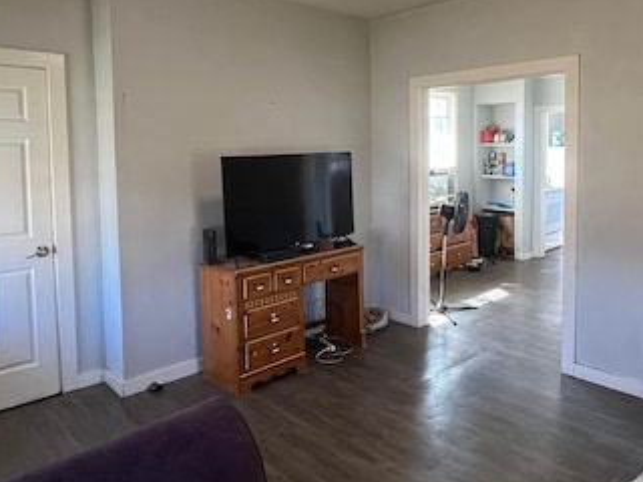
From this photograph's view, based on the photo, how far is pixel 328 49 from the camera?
4.22 m

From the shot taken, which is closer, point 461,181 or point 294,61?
point 294,61

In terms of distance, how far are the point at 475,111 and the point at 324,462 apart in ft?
19.2

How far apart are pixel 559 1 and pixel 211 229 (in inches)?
108

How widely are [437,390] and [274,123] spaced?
7.27 feet

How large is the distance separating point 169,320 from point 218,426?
84.4 inches

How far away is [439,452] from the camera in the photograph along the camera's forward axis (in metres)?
2.77

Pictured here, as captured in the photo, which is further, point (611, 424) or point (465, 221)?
point (465, 221)

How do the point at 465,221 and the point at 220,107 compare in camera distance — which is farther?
the point at 465,221

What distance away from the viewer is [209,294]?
363cm

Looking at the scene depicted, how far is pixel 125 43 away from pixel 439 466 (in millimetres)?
2961

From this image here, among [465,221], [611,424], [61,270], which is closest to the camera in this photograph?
[611,424]

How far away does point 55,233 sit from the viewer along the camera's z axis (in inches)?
135

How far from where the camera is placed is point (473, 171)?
7.40 m

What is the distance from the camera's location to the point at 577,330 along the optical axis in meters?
3.44

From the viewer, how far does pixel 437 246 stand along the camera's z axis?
6362 mm

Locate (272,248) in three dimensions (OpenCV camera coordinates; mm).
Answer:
(-321, 26, 3748)

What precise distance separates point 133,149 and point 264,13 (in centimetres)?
141

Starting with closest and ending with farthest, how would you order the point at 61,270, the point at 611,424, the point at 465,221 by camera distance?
the point at 611,424 < the point at 61,270 < the point at 465,221

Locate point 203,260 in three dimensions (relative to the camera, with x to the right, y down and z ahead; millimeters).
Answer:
(-780, 105, 3727)

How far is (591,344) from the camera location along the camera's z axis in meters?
3.38

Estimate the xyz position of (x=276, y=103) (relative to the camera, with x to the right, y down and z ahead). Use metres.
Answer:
(-0.33, -1.07, 3.98)

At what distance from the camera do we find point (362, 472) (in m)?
2.65
